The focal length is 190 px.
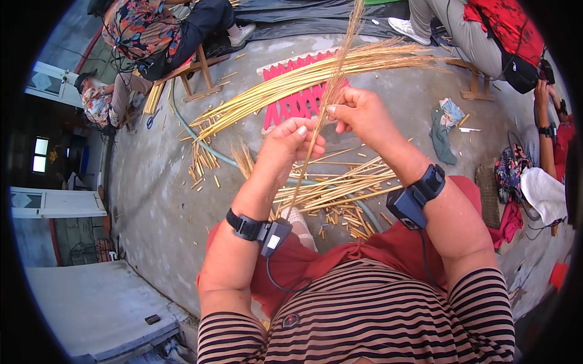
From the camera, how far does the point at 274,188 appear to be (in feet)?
0.943

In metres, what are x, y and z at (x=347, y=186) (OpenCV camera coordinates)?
(0.196, 0.019, 0.693)

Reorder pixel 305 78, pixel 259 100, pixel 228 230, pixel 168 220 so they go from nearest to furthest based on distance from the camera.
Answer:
pixel 228 230 < pixel 305 78 < pixel 259 100 < pixel 168 220

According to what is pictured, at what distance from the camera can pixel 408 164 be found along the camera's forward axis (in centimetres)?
20.7

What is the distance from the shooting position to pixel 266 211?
0.296 m

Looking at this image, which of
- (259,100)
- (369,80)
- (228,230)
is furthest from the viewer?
(369,80)

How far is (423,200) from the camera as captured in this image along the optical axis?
211mm

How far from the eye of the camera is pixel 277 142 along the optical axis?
0.890ft

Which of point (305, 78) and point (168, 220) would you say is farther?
point (168, 220)

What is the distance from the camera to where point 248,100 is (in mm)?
532

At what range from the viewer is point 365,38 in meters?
0.710

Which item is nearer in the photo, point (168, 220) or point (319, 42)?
point (319, 42)

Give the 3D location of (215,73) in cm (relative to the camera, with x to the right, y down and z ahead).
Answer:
(-50.9, -68.5, 95.0)

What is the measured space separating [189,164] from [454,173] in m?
1.324

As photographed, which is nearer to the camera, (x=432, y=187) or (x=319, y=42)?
(x=432, y=187)

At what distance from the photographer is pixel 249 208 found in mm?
272

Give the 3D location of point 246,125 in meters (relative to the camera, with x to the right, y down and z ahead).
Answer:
(-0.235, -0.271, 0.841)

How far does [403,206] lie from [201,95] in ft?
3.897

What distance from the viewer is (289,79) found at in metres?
0.482

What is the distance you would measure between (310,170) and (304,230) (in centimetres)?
23.7

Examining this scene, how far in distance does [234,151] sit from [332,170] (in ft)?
1.367

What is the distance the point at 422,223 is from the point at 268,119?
0.444 metres

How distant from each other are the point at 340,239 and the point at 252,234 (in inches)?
20.22
